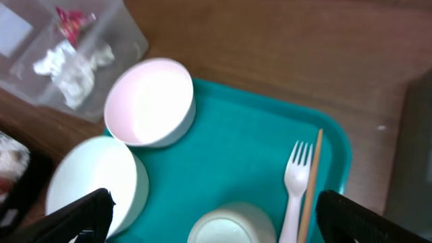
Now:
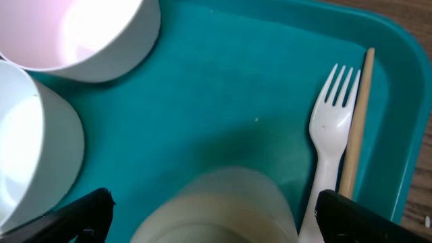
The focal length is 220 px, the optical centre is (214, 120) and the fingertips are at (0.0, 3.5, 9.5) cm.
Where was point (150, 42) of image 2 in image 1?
[190, 123]
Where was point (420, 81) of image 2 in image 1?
[344, 150]
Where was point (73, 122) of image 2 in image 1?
[143, 170]
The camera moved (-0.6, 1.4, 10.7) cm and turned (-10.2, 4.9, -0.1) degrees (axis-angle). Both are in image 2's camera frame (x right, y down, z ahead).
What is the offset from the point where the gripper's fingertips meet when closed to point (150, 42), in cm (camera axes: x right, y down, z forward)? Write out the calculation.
Match in image 1: (190, 123)
Lens distortion: small
Without the rotation = (190, 123) rotated by (10.2, -4.9, 0.1) degrees = (170, 83)
Parallax in y = 83 − 42 = 41 px
Pixels from centre = 83 − 120 = -37 px
Depth = (focal length × move down − pixels from centre × move ahead) ÷ parallax = (220 × 1.4 − (-37) × 10.7) ÷ 41 = (308 − (-395.9)) ÷ 41 = 703.9 ÷ 41 = 17.2 cm
Right of the camera = (x − centre x) × depth ÷ focal length = (150 − 214) × 17.2 ÷ 220 = -5.0 cm
Down from the camera = (y − centre y) × depth ÷ focal length = (42 − 120) × 17.2 ÷ 220 = -6.1 cm
From the fingertips = (right, down, depth) − fingertips = (-5.0, -6.1, 17.2) − (0.0, 3.5, 9.5) = (-5.0, -9.6, 7.7) cm
Between the fingers? no
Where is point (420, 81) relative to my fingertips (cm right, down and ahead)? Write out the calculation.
Match in image 1: (344, 150)
Lens distortion: small
Without the rotation = (344, 150) rotated by (10.2, -4.9, 0.1) degrees = (319, 110)
Parallax in x = 319 − 420 = -101 px
Pixels from centre = 319 − 214 = 105 px
Depth = (focal length × move right − pixels from centre × move ahead) ÷ parallax = (220 × (-0.6) − 105 × 10.7) ÷ (-101) = (-132 − 1123.5) ÷ (-101) = -1255.5 ÷ (-101) = 12.4 cm
Right of the camera ≈ 11.8 cm
Down from the camera ≈ -2.2 cm
From the fingertips = (right, down, depth) − fingertips = (11.8, -2.2, 12.4) − (0.0, 3.5, 9.5) = (11.8, -5.7, 2.9) cm
Between the fingers? no
